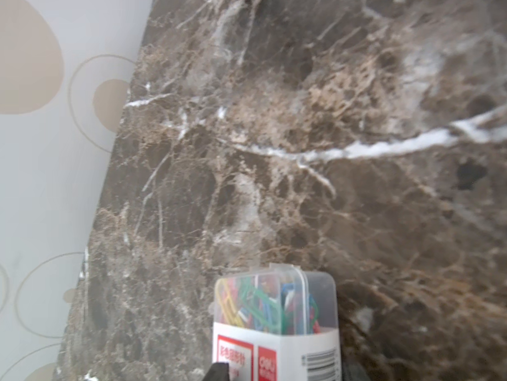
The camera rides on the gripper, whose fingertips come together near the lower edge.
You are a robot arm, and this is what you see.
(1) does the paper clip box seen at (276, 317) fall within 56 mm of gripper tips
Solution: yes
